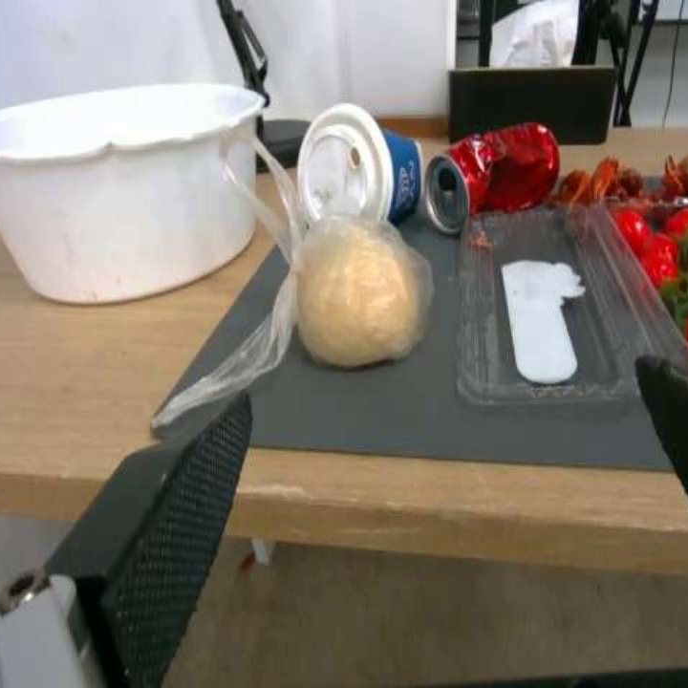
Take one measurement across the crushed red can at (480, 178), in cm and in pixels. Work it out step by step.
Physical size ≈ 13.9 cm
Edge pixels: (425, 198), (558, 151)
Size in the image = sqrt((558 - 425)^2 + (198 - 151)^2) = 141 px
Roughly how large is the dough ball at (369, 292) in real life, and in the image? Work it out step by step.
Physical size ≈ 7.5 cm
Edge pixels: (297, 292), (421, 292)
Size in the image = 421 - 297 = 124 px
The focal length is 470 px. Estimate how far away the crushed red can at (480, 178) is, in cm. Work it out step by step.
Distance from the camera = focal length * physical size / size in the image = 470 * 13.9 / 141 = 46.3 cm
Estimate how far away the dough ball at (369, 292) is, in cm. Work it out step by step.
Distance from the camera = focal length * physical size / size in the image = 470 * 7.5 / 124 = 28.4 cm
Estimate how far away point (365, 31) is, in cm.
70.6
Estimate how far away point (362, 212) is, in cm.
37.1
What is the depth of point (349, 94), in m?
0.750
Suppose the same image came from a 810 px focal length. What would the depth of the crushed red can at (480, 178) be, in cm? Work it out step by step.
Distance from the camera = focal length * physical size / size in the image = 810 * 13.9 / 141 = 79.9 cm
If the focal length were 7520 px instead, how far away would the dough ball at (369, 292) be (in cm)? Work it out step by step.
Distance from the camera = focal length * physical size / size in the image = 7520 * 7.5 / 124 = 454.8 cm
